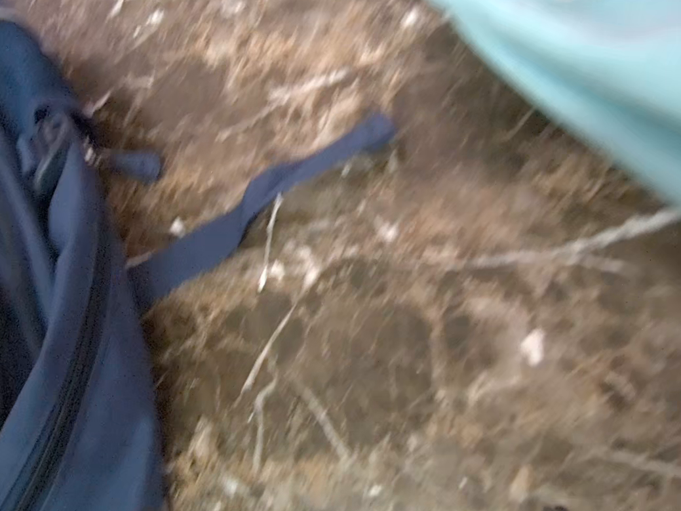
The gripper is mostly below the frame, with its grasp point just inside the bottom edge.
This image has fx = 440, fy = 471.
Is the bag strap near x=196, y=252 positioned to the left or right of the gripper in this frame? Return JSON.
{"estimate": "left"}

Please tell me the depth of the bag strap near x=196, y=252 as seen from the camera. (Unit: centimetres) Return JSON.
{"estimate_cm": 24.3}

